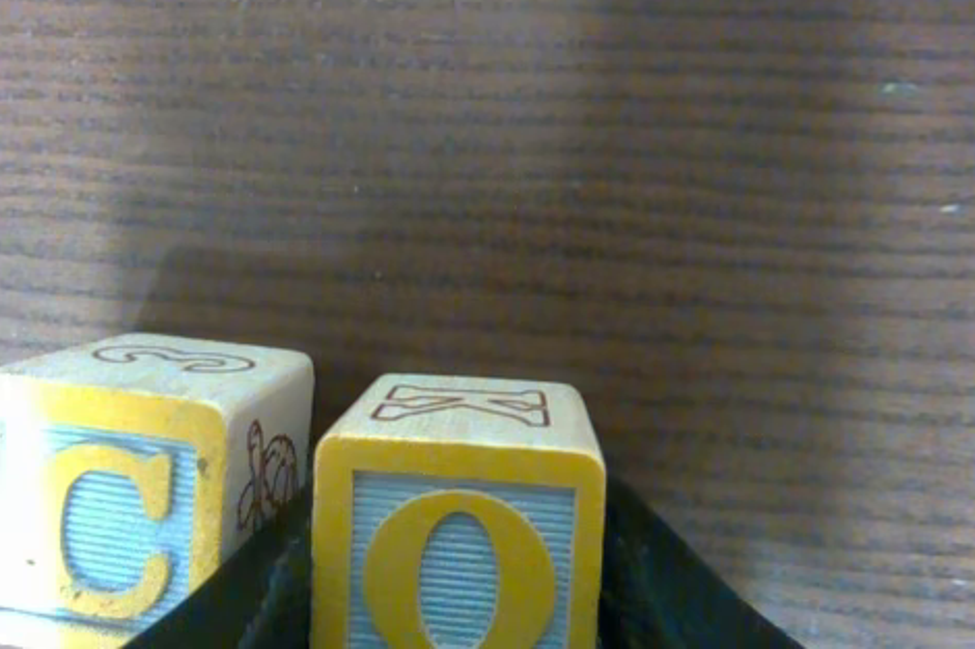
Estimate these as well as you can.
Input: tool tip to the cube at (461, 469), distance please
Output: 2.9 centimetres.
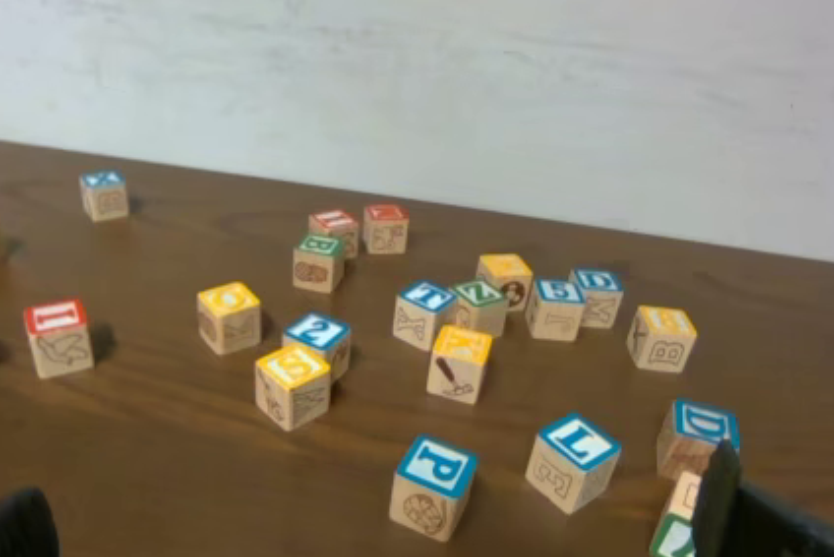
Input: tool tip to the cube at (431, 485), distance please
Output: 19.1 centimetres.
